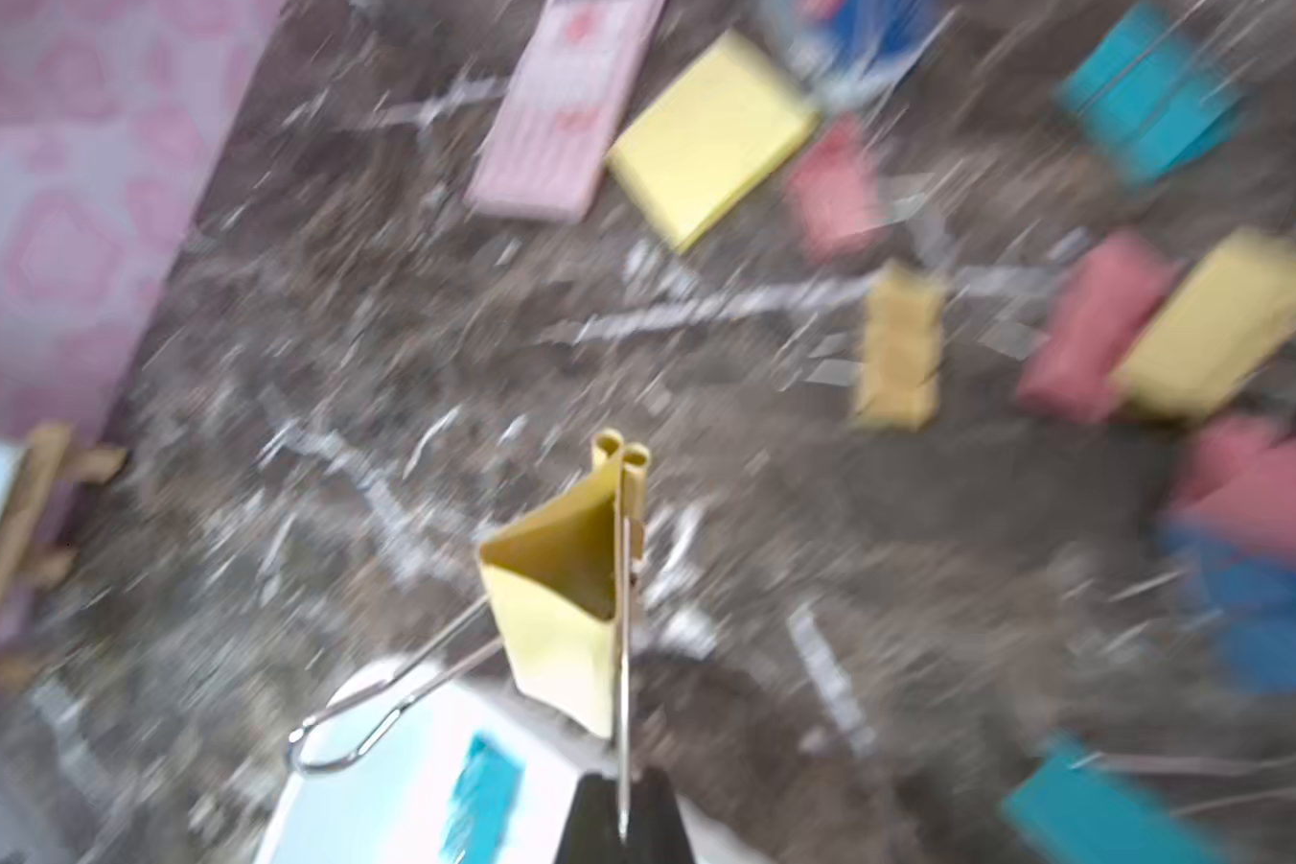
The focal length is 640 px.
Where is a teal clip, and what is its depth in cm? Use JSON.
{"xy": [1150, 103], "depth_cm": 22.1}
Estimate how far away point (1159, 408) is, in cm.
21.0
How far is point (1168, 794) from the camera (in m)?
0.185
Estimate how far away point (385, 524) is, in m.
0.355
